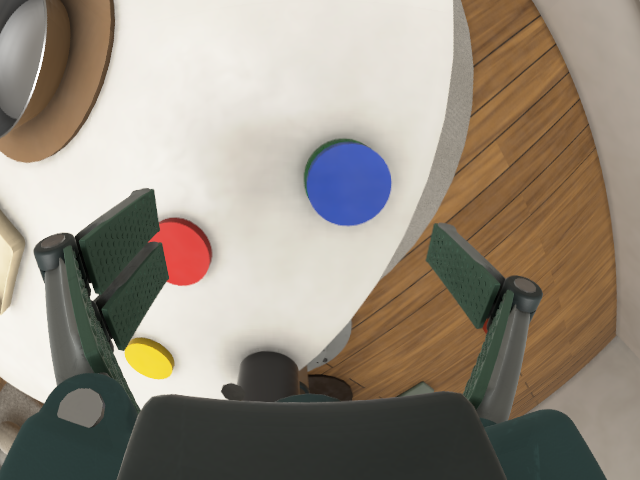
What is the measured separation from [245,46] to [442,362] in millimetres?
1718

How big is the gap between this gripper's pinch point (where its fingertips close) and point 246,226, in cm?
11.7

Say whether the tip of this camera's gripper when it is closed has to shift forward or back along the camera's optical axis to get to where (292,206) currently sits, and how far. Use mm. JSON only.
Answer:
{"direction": "forward", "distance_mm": 98}

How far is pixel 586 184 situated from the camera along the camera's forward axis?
110.8 centimetres

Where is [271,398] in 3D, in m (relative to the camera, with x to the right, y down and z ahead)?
(-0.050, 0.163, 0.282)

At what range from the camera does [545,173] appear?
1.072 meters

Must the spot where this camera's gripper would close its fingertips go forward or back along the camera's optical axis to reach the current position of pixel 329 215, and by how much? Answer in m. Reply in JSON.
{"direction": "forward", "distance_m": 0.079}

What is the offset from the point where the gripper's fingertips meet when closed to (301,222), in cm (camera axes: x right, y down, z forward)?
(-0.3, -1.6, 10.5)

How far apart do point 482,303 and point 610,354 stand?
10.463ft

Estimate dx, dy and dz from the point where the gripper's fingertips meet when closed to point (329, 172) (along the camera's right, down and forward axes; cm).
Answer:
(2.1, -5.3, 6.3)

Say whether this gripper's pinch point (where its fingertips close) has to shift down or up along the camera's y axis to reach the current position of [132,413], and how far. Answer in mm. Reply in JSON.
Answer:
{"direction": "down", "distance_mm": 31}

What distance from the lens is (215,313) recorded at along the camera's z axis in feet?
1.048

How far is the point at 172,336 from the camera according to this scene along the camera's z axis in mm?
331

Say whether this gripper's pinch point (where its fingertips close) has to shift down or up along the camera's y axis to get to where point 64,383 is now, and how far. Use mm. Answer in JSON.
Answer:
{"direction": "down", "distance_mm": 28}

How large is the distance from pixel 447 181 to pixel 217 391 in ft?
3.281

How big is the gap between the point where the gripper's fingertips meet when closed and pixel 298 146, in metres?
0.109

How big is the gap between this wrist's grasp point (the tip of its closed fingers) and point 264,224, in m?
0.111

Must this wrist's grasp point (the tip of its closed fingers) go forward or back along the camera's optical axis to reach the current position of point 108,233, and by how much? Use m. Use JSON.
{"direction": "back", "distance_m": 0.065}

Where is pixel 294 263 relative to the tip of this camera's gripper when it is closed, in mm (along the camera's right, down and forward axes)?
(-11, 24, 124)

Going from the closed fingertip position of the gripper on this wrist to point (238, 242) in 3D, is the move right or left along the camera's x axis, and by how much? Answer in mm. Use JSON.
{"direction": "left", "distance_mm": 64}
